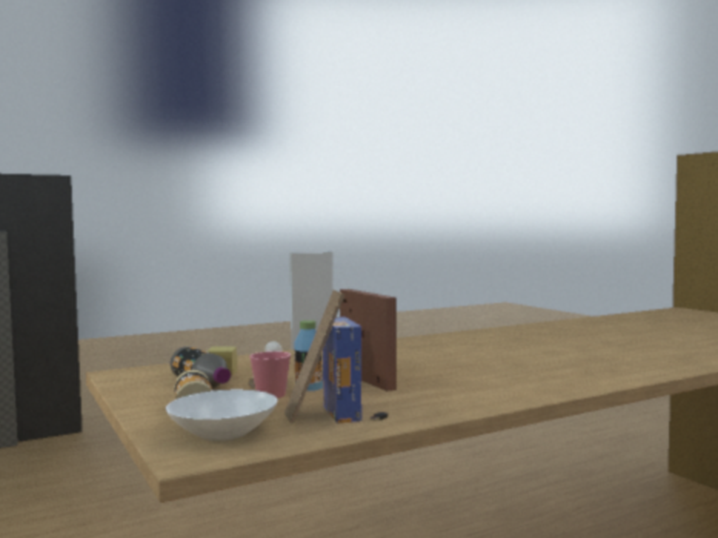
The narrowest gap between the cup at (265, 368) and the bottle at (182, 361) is 5.2 cm.
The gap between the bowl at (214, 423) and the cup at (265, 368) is 10.8 cm.
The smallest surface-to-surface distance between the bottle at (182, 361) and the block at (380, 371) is 23.6 cm.
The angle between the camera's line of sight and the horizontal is 4°.
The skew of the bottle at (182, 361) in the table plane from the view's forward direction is 38°.
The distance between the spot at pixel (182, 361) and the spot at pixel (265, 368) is 21.8 cm.
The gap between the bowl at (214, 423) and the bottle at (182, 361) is 15.8 cm.
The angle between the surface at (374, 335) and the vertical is 0°.
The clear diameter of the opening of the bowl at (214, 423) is 15.8 cm.
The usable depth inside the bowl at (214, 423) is 4.2 cm.
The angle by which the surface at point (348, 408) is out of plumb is 0°.
